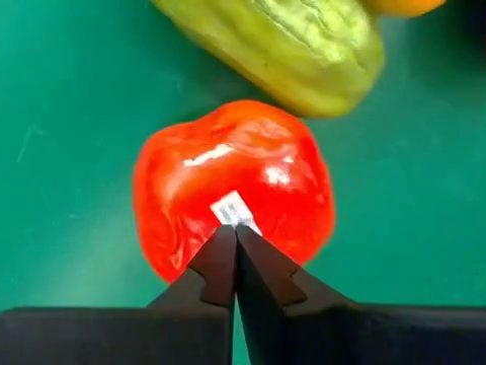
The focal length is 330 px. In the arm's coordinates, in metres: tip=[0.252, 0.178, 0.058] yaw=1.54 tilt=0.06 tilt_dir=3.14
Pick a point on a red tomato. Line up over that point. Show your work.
Red tomato: pixel (230, 167)
Going straight down, the gripper lands at: (226, 184)
Error right in the picture: about -0.002 m
Error up in the picture: about 0.022 m
Picture right, in the arm's axes = (cos(yaw), sin(yaw)) = (cos(1.54), sin(1.54)) = (0.031, 1.000)
Picture up, in the arm's axes = (-sin(yaw), cos(yaw)) = (-1.000, 0.031)
Move = error right * picture right + error up * picture up = -0.002 * (0.031, 1.000) + 0.022 * (-1.000, 0.031) = (-0.022, -0.001) m
New position = tip + move = (0.252, 0.178) + (-0.022, -0.001) = (0.230, 0.177) m
Distance to move = sqrt((-0.022)^2 + (-0.001)^2) = 0.022 m
Already lined up (within 0.02 m)? 0.022 >= 0.02, so no
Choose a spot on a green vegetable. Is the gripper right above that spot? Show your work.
Green vegetable: pixel (286, 46)
Going straight down, the gripper lands at: (226, 184)
Error right in the picture: about 0.016 m
Error up in the picture: about 0.063 m
Picture right, in the arm's axes = (cos(yaw), sin(yaw)) = (cos(1.54), sin(1.54)) = (0.031, 1.000)
Picture up, in the arm's axes = (-sin(yaw), cos(yaw)) = (-1.000, 0.031)
Move = error right * picture right + error up * picture up = 0.016 * (0.031, 1.000) + 0.063 * (-1.000, 0.031) = (-0.063, 0.018) m
New position = tip + move = (0.252, 0.178) + (-0.063, 0.018) = (0.189, 0.196) m
Distance to move = sqrt((-0.063)^2 + 0.018^2) = 0.066 m
Lined up (within 0.02 m)? 0.066 >= 0.02, so no
